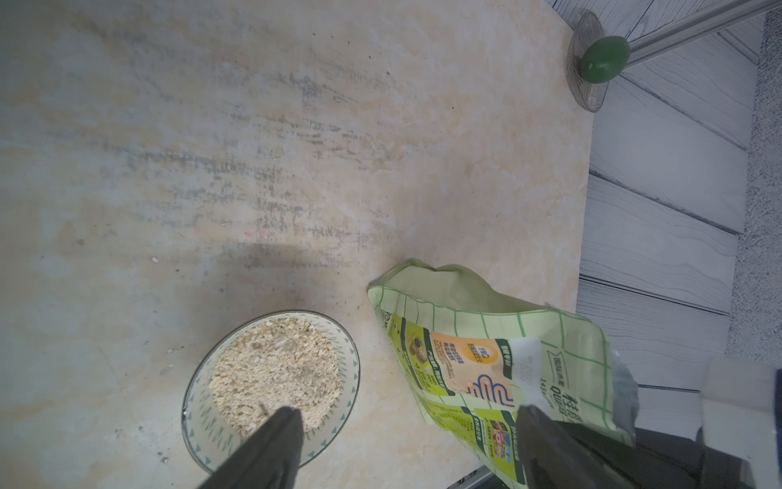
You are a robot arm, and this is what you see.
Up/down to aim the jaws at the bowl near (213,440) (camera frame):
down
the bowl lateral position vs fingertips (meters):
0.125 left
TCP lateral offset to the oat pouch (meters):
0.059 right
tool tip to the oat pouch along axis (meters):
0.067
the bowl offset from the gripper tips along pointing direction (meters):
0.050
